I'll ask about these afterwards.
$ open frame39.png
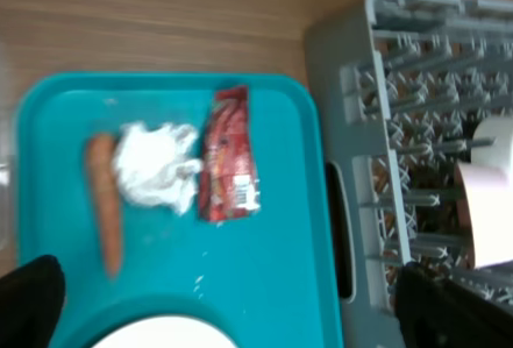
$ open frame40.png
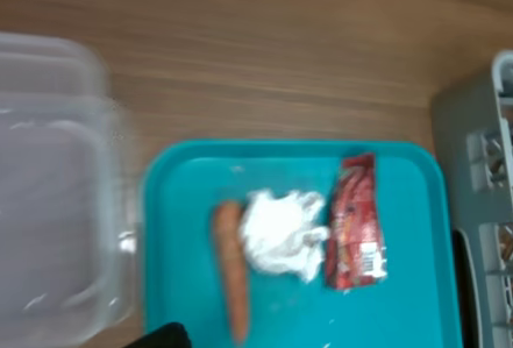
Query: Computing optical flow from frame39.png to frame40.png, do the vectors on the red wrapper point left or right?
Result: Right
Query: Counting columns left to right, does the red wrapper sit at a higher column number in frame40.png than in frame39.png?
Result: Yes
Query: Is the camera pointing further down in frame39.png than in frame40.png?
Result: Yes
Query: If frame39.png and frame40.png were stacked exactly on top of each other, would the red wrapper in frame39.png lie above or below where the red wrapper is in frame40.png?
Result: Above
